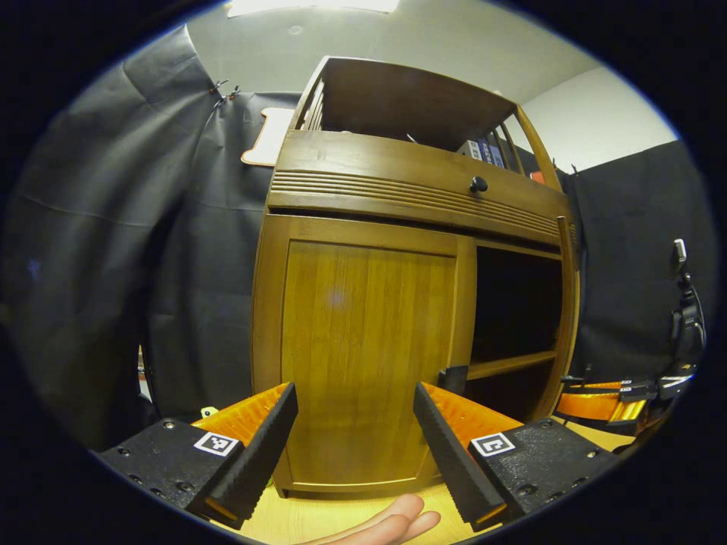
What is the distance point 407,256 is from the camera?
0.846ft

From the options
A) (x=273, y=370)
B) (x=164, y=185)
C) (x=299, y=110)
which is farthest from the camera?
(x=164, y=185)

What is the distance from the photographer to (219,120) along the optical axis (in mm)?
636

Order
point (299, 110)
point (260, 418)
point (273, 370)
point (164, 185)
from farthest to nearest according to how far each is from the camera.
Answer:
point (164, 185), point (299, 110), point (273, 370), point (260, 418)

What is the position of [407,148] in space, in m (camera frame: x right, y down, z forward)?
(0.061, -0.194, 0.291)

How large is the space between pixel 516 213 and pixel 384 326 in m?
0.270

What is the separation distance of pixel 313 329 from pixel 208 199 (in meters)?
0.646

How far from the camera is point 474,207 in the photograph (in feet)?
0.940

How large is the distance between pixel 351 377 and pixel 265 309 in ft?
0.390

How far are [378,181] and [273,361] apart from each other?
0.838ft

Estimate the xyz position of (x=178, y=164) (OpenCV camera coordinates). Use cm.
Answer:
(-55.4, -37.5, 50.0)

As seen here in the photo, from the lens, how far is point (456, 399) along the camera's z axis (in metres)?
0.114

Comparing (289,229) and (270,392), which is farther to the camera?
(289,229)

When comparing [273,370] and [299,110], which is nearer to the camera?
[273,370]

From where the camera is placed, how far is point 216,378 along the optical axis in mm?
538

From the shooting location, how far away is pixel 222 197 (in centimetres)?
61.8

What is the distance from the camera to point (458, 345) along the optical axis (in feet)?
0.838

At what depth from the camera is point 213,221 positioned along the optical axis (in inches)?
23.70

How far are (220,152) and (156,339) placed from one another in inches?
28.00

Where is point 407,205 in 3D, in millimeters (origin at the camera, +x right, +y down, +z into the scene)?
(52, -89, 269)

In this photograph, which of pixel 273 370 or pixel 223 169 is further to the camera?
pixel 223 169

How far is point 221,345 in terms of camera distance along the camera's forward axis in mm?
563

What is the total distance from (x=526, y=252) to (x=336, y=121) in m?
0.726
